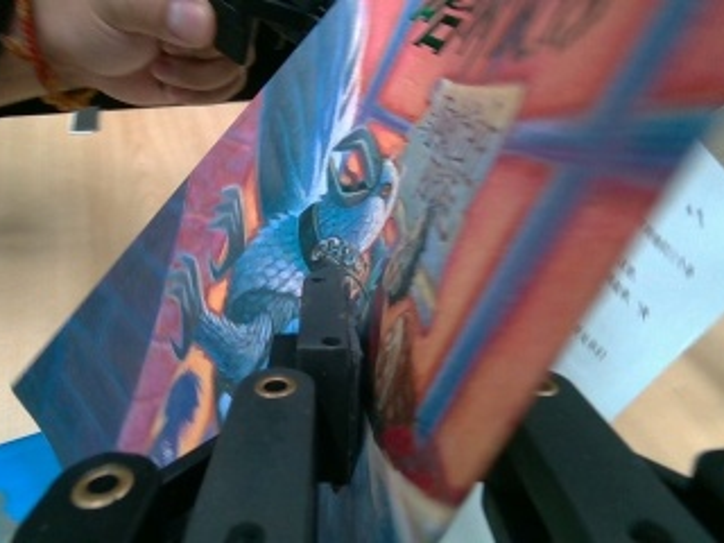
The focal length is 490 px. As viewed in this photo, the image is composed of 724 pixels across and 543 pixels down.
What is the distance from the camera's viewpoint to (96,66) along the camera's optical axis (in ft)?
0.735

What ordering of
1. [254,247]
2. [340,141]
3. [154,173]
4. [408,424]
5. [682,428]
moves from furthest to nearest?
[154,173], [682,428], [254,247], [340,141], [408,424]

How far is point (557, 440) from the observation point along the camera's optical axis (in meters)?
0.062

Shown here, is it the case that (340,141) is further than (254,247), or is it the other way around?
(254,247)

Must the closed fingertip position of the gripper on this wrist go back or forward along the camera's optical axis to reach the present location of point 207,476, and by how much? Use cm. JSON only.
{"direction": "back", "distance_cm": 6.0}

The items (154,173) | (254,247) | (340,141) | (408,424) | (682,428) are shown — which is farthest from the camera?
(154,173)

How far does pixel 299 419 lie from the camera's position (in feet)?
0.205

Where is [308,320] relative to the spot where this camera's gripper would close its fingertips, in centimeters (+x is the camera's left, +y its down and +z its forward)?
(1.2, 0.2, -2.8)

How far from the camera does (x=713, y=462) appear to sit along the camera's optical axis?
0.060 metres

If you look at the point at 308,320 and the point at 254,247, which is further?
the point at 254,247

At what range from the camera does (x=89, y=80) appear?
0.787ft

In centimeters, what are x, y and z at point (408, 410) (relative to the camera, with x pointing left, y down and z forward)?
(-0.7, 2.1, 7.5)

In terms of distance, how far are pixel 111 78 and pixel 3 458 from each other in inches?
7.02

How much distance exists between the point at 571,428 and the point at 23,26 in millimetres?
282

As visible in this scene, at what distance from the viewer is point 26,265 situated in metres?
0.307

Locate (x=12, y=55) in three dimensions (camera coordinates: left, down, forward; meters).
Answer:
(0.176, -0.109, 0.236)

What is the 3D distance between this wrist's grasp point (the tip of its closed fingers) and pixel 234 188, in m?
0.061

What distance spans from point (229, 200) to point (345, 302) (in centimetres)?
7.2

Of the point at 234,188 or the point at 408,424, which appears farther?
the point at 234,188

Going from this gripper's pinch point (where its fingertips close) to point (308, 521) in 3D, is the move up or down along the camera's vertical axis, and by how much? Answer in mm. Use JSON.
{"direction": "down", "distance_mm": 18}

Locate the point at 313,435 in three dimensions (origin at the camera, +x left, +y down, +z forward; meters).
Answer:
(0.006, 0.020, 0.061)

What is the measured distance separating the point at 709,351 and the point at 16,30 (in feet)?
1.500

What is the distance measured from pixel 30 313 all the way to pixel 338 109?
258 millimetres

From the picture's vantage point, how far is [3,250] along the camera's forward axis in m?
0.313

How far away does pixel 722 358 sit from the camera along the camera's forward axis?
0.348 m

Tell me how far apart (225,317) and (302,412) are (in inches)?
3.53

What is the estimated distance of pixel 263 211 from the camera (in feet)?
0.453
